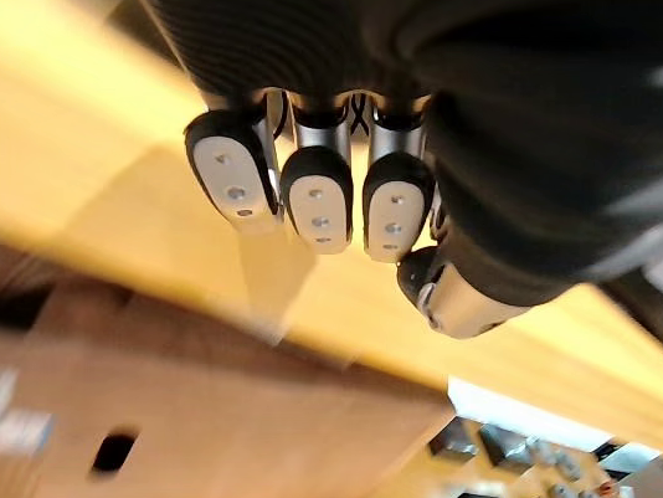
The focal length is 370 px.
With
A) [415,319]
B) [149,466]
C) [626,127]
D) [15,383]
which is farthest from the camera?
[149,466]

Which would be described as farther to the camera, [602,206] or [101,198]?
[101,198]

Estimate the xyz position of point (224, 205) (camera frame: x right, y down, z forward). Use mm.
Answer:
(-32, -13, 114)

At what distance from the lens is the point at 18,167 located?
129 mm

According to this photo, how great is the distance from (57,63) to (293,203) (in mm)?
81

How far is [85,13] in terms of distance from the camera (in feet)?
0.39

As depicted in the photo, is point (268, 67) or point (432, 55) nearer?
point (432, 55)

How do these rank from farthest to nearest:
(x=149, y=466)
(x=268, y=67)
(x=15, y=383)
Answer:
(x=149, y=466)
(x=15, y=383)
(x=268, y=67)

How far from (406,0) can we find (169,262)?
138 mm

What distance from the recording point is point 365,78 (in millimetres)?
72

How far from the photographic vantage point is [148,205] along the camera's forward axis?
143 mm

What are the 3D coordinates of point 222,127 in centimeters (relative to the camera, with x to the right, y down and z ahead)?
(-2.5, -2.9, 9.2)

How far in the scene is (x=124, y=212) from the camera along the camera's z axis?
0.14 metres

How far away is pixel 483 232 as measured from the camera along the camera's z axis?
0.215ft

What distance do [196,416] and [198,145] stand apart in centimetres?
33.1

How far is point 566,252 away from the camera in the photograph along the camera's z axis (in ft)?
0.19

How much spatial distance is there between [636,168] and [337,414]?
16.22 inches

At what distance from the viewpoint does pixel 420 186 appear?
0.10 metres

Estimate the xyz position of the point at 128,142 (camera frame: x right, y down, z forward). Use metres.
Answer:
(-0.067, -0.035, 0.130)

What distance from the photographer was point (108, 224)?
5.70 inches

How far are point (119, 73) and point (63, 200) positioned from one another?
0.05m

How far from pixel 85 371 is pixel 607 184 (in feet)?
1.15

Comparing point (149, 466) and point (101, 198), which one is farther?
point (149, 466)
